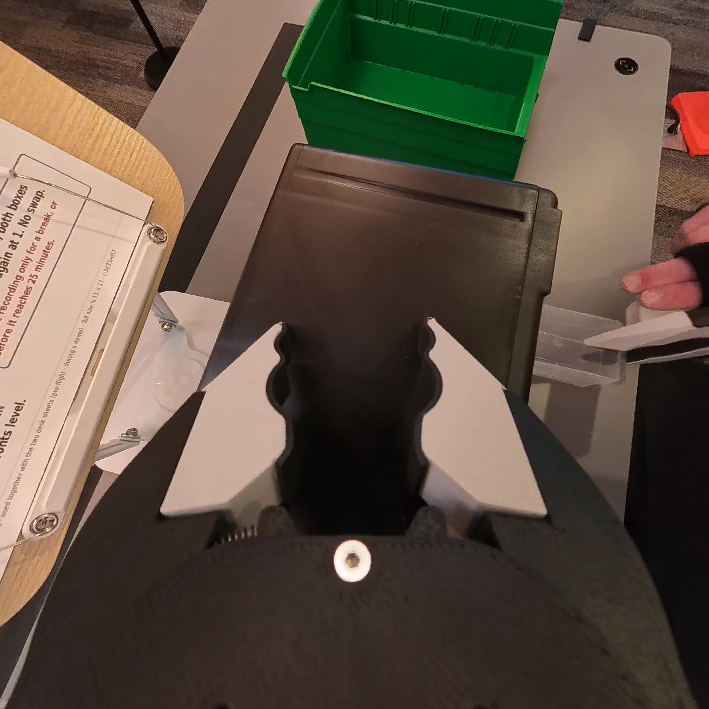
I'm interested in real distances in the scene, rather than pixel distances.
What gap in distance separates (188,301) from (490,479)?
41.5 centimetres

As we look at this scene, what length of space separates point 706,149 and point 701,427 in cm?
160.7

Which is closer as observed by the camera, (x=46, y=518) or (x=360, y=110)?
(x=46, y=518)

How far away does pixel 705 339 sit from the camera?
24.8 centimetres

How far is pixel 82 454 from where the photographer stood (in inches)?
7.15

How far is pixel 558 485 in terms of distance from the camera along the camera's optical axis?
65 mm

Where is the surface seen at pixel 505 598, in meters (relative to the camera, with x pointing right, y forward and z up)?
(0.023, 0.045, -0.037)

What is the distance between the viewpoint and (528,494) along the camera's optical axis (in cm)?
6.3

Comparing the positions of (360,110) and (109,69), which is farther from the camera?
(109,69)

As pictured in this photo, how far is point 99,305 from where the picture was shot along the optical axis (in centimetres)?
19.9

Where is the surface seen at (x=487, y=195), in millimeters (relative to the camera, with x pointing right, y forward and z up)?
(75, 168, 90)

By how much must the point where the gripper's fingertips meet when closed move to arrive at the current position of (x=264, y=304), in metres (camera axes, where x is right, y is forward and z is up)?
(-0.048, 0.005, 0.011)

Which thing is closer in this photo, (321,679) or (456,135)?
(321,679)

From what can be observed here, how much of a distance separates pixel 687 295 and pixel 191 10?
7.625 ft

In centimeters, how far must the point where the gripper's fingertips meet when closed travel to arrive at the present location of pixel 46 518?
21.2

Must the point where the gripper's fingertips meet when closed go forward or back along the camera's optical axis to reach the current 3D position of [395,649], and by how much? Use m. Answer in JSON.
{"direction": "back", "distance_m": 0.111}

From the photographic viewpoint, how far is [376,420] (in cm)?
14.1

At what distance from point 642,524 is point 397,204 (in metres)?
0.422

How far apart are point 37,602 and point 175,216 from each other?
16.94 inches

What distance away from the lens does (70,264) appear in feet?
0.628

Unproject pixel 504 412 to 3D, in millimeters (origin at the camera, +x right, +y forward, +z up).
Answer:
(42, 83, -16)

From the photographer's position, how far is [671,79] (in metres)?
1.322

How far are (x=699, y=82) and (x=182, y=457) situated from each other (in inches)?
92.28

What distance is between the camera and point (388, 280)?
158mm

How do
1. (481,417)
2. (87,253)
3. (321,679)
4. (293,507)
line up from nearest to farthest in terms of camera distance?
(321,679)
(481,417)
(293,507)
(87,253)

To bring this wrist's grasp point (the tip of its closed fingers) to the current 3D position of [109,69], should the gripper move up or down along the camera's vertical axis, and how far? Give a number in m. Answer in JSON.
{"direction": "up", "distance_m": 1.322}

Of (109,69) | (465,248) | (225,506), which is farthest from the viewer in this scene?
(109,69)
